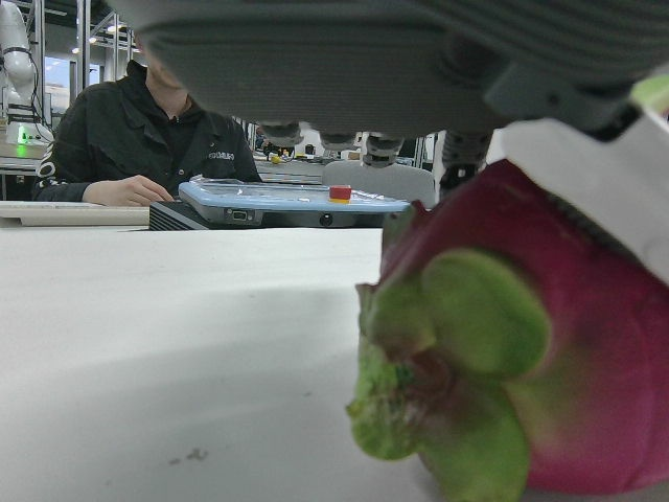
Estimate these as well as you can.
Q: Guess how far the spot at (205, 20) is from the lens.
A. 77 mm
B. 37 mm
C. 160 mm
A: A
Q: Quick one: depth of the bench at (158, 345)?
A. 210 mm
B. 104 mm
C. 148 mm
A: A
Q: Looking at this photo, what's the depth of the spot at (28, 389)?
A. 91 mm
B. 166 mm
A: B
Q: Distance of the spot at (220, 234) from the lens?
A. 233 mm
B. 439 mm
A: B
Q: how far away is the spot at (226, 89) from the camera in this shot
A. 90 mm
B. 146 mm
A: A
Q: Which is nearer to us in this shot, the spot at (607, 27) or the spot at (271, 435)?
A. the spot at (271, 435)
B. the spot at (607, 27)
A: B
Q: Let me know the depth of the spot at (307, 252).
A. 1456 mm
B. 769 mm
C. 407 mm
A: C
